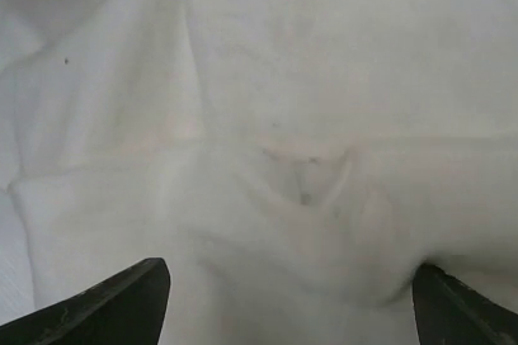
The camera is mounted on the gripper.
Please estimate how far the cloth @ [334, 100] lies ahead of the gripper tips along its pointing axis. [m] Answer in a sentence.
The remaining forward travel before the fingers are even with the cloth @ [334, 100] is 0.062m.
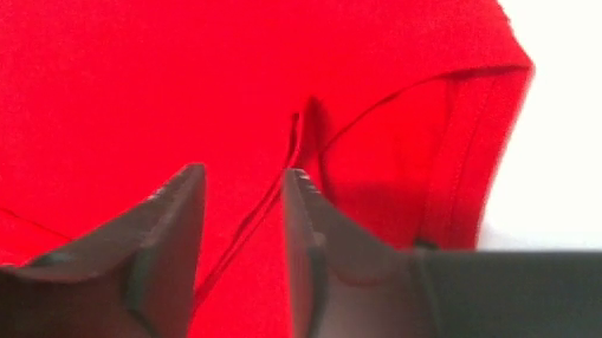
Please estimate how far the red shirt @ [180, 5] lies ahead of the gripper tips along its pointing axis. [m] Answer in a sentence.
The remaining forward travel before the fingers are even with the red shirt @ [180, 5] is 0.125m.
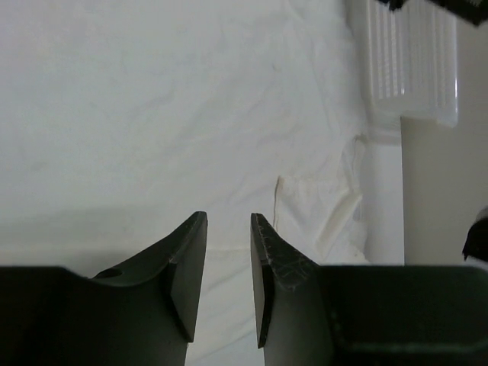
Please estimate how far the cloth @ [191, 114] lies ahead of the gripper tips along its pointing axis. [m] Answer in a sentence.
The remaining forward travel before the fingers are even with the cloth @ [191, 114] is 0.126m.
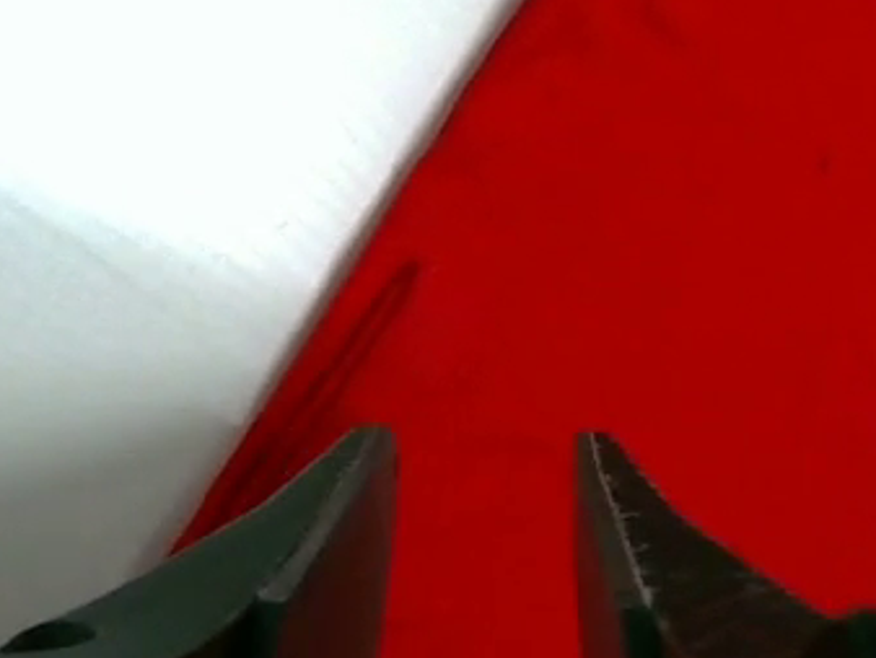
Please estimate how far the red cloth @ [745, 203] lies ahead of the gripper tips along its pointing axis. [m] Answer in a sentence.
The remaining forward travel before the fingers are even with the red cloth @ [745, 203] is 0.107m.
